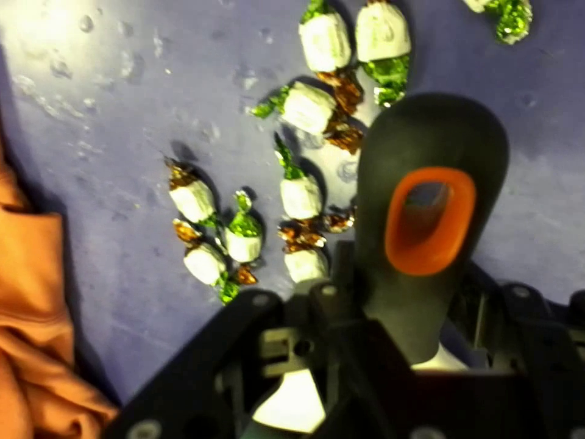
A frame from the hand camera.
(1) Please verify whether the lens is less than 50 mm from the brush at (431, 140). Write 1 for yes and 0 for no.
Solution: 0
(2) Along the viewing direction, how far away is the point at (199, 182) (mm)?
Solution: 255
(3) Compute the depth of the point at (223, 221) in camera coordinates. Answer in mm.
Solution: 270
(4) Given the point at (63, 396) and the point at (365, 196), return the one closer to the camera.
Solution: point at (365, 196)
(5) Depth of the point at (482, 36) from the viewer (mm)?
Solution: 186
